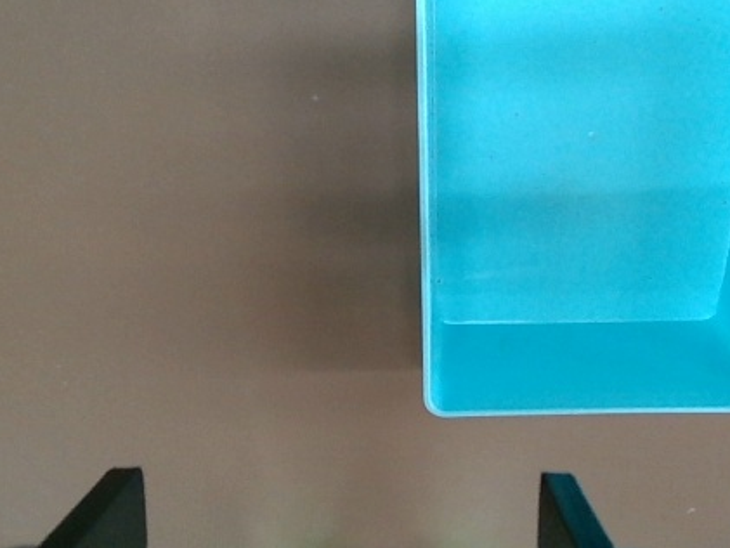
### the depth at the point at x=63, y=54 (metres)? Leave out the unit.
0.451

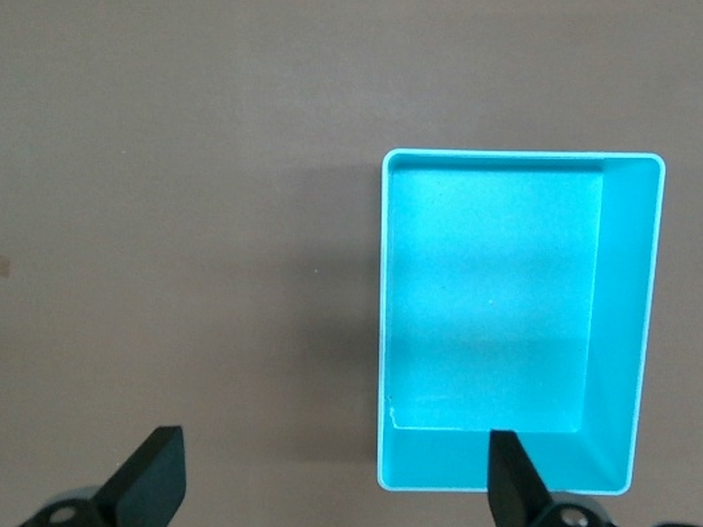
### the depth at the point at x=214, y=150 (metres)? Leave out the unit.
0.546

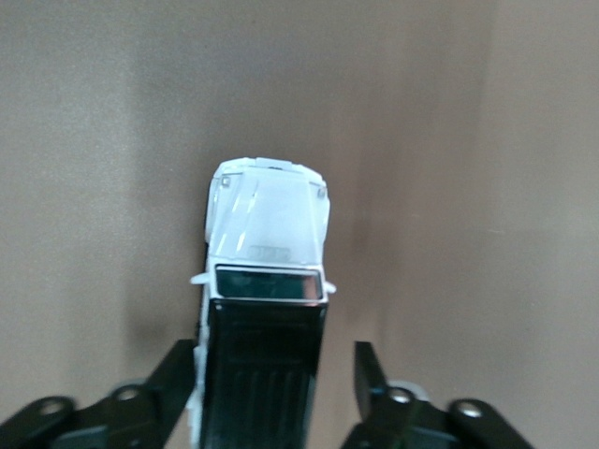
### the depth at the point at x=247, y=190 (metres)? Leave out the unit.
0.139

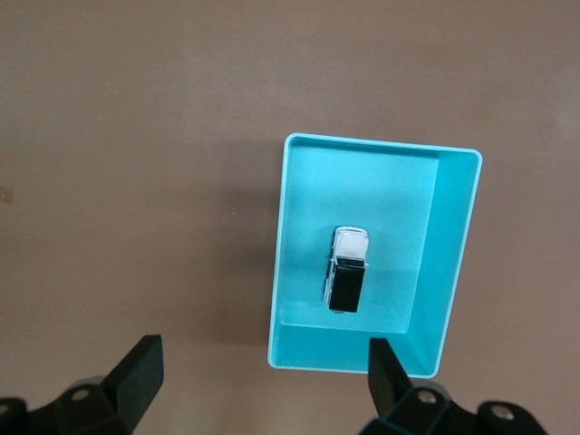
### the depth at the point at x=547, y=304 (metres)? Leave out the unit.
0.576

